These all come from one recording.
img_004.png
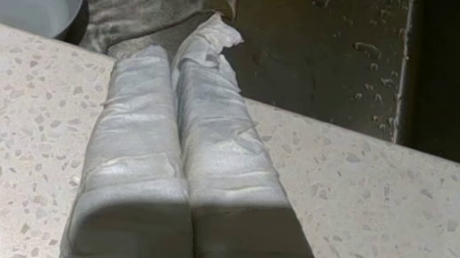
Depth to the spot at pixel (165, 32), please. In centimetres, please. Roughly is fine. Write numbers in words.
Fifty-one centimetres

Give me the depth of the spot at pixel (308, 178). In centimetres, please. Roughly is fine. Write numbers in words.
Twenty-four centimetres

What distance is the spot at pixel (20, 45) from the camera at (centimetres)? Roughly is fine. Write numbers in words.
Twenty-three centimetres

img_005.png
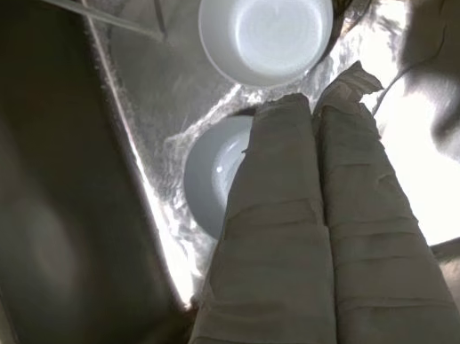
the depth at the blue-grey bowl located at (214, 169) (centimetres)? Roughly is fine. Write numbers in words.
Fifty-six centimetres

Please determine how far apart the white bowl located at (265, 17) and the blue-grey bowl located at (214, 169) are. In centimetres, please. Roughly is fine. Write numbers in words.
Fifteen centimetres

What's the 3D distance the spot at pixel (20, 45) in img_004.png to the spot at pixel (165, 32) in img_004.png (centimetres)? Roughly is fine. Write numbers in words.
Twenty-nine centimetres

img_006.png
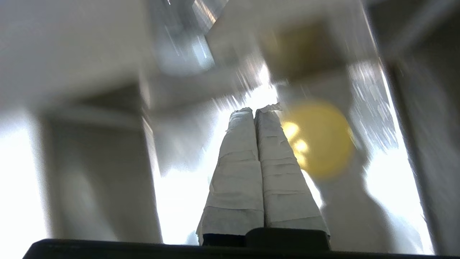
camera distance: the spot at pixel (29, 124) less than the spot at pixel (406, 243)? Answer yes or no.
Yes

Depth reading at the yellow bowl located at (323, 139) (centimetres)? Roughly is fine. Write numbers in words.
Thirty-seven centimetres

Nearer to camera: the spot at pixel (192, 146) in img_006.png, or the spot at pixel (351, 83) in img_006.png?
The spot at pixel (351, 83) in img_006.png

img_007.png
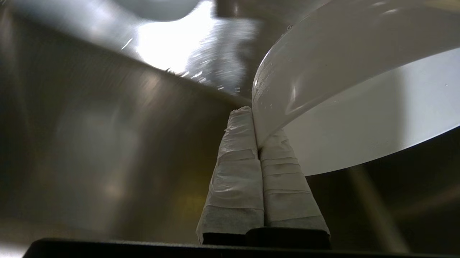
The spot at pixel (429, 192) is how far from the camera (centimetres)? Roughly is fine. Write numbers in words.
Twenty-six centimetres

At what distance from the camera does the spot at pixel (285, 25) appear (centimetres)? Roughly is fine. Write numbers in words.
Twenty-six centimetres

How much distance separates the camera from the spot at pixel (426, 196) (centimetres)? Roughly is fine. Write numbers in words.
Twenty-six centimetres

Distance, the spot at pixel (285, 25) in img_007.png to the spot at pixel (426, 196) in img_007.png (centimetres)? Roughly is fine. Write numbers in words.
Twenty-five centimetres

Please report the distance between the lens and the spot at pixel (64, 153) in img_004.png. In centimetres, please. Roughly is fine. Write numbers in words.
Twenty-two centimetres

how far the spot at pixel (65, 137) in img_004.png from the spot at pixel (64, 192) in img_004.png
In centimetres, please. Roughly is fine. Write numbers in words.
Two centimetres

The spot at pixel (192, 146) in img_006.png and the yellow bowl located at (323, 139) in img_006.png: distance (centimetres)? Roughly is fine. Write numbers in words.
Twenty-five centimetres

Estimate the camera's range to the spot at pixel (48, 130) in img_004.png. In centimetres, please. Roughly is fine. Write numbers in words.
Twenty-two centimetres

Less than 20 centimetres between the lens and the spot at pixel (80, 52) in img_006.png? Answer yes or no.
No

